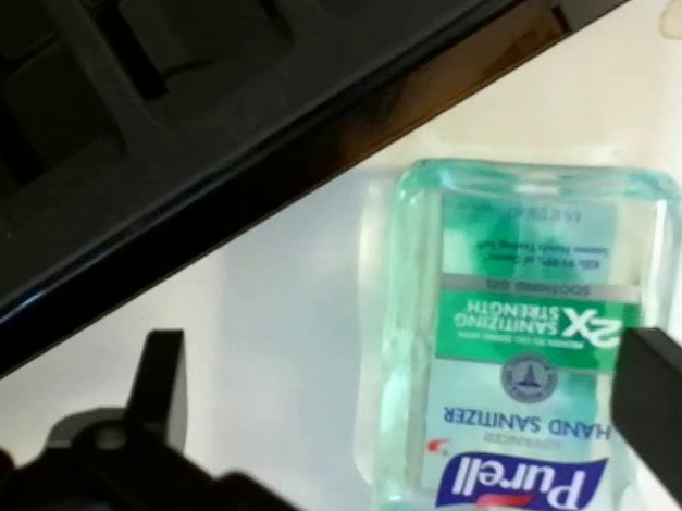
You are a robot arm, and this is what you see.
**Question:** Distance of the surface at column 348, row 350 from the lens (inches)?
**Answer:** Maybe 9.7 in.

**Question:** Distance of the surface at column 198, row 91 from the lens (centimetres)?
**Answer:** 20.4 cm or so.

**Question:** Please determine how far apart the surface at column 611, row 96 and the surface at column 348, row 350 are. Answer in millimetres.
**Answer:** Roughly 106 mm in a straight line.

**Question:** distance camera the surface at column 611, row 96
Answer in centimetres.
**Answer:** Looks like 24.0 cm.

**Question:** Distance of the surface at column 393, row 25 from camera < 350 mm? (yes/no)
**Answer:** Yes.

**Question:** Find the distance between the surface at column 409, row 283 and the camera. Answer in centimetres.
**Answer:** I'd say 23.2 cm.

